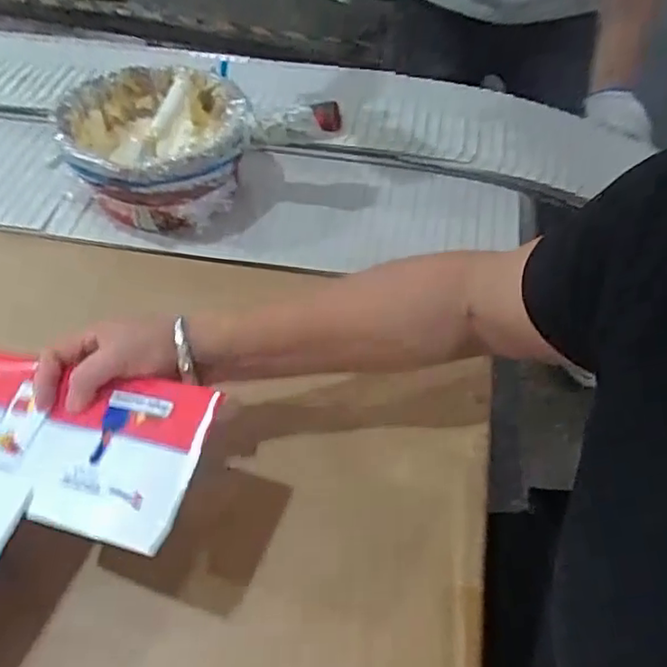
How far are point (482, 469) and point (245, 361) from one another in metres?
0.217

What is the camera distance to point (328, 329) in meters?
0.468

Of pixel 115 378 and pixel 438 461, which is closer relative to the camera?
pixel 115 378

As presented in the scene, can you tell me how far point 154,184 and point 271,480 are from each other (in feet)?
1.027

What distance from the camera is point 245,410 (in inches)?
22.19

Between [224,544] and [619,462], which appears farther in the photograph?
[224,544]

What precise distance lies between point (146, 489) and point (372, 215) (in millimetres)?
431

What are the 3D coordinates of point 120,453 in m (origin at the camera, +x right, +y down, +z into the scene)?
(-0.140, 0.079, 0.416)

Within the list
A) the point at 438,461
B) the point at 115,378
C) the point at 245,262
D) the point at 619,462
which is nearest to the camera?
the point at 619,462

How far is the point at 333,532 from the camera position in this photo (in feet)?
1.564

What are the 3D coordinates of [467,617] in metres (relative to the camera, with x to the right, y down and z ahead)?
(0.097, 0.205, 0.452)

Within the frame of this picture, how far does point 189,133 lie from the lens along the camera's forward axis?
28.81 inches

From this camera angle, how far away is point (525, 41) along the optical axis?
120.3 centimetres

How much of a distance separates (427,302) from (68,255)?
400 mm

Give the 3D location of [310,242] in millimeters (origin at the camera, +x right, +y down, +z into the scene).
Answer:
(-26, -101, 689)

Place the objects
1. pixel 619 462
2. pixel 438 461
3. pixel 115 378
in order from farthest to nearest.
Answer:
pixel 438 461 > pixel 115 378 > pixel 619 462

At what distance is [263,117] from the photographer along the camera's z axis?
0.641 m

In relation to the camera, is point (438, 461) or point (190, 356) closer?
point (190, 356)

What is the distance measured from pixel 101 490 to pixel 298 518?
150 millimetres

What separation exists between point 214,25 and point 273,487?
2.356 meters

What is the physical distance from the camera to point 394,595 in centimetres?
46.0

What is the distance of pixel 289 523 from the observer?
0.481 m

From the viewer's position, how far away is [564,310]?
35.9 cm
